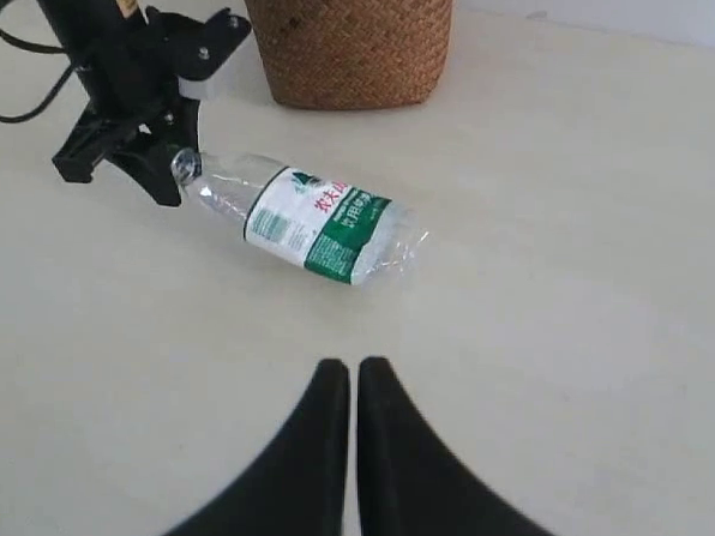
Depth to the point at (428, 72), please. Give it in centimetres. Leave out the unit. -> 56.7
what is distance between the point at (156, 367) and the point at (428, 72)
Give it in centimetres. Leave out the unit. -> 36.4
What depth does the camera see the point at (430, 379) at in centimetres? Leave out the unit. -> 40.3
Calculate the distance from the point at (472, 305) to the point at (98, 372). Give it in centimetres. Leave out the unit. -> 27.3
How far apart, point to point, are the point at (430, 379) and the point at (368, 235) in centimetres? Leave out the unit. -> 10.8
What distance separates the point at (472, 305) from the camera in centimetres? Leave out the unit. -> 43.7
